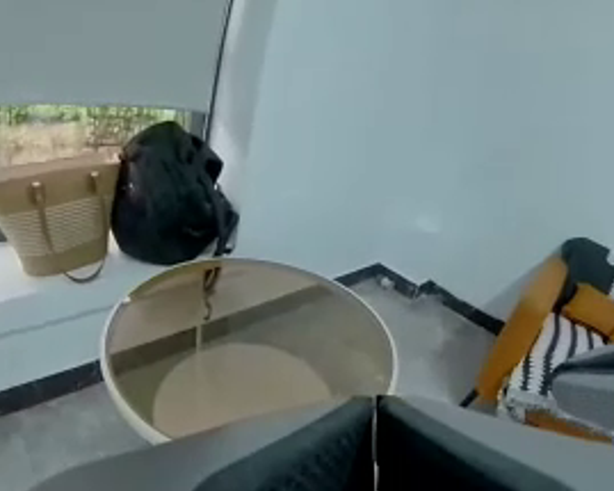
**Guess how far the spot at pixel [247, 179] is from the lens. Tell me briefly.**
It's about 109.4 cm away.

**Guess how far the spot at pixel [256, 231] is from the lens. Tell me briefly.**
It's about 122.2 cm away.

**Guess how far the spot at pixel [590, 51] is from the lens. Tell me briefly.**
It's about 104.7 cm away.

**Guess how far the spot at pixel [94, 33] is from the lens. Tell me briefly.**
It's about 78.4 cm away.

**Guess how far the spot at pixel [539, 10] is from the lens. Tell me briefly.**
It's about 114.9 cm away.

**Guess how far the spot at pixel [599, 101] is from the lens. Tell me briefly.**
It's about 107.6 cm away.

